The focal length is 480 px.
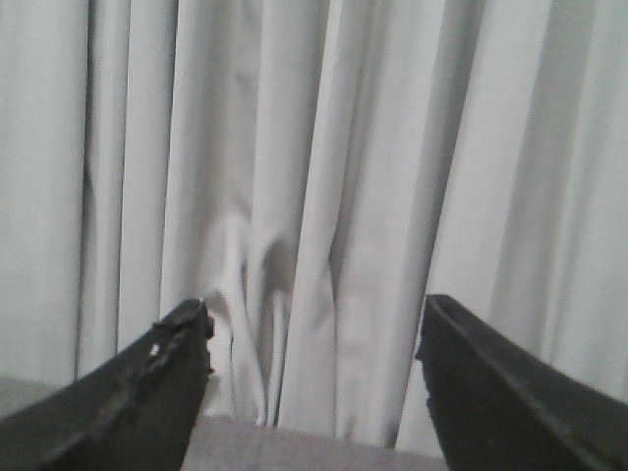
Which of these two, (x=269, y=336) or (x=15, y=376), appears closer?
(x=269, y=336)

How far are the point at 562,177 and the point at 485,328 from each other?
60.8 cm

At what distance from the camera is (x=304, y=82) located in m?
0.630

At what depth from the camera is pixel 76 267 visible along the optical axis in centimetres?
71.2

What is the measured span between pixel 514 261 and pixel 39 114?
673 mm

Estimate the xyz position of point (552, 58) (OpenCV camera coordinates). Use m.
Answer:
(0.286, -0.212, 0.577)

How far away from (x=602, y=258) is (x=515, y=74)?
0.806 ft

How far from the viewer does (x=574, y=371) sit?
617 millimetres

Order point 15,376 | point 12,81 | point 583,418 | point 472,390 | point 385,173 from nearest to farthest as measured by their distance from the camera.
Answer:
1. point 583,418
2. point 472,390
3. point 385,173
4. point 12,81
5. point 15,376

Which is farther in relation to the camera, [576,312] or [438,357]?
[576,312]

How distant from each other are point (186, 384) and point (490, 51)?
60.1cm

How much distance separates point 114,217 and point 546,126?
588 mm

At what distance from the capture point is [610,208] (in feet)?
1.926

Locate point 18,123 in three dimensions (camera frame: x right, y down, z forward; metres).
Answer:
(-0.423, -0.160, 0.694)

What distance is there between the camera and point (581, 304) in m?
0.607

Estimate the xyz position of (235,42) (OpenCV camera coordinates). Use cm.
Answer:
(-11.0, -27.0, 67.2)

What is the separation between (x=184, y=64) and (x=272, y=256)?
280 mm

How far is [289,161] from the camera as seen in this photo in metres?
0.644

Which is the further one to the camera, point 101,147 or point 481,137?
point 101,147

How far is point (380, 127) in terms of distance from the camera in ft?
2.113

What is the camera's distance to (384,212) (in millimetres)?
640

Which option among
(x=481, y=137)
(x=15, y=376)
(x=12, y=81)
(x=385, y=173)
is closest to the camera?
(x=481, y=137)

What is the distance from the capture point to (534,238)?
61.8 centimetres
